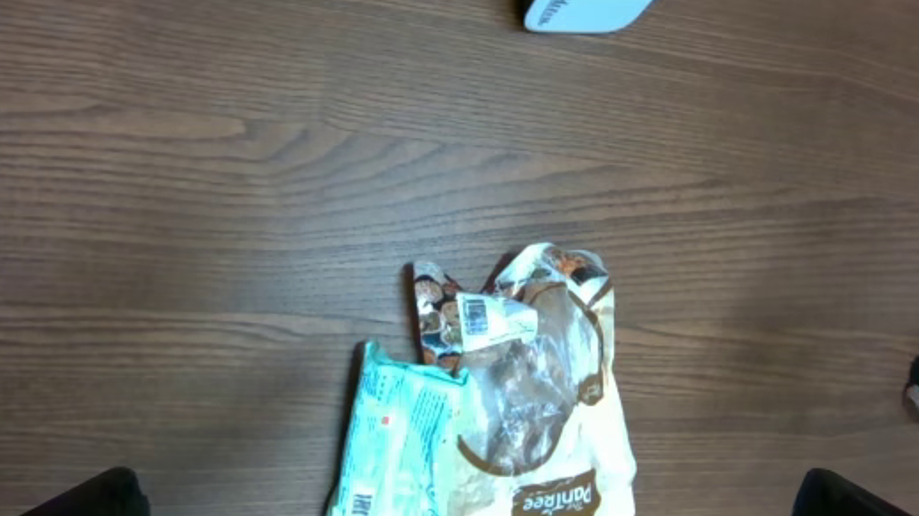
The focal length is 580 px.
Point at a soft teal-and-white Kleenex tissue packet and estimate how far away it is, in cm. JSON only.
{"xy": [392, 488], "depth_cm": 36.2}
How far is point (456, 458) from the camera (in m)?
0.376
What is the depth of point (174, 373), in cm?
35.1
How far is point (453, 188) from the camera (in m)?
0.400
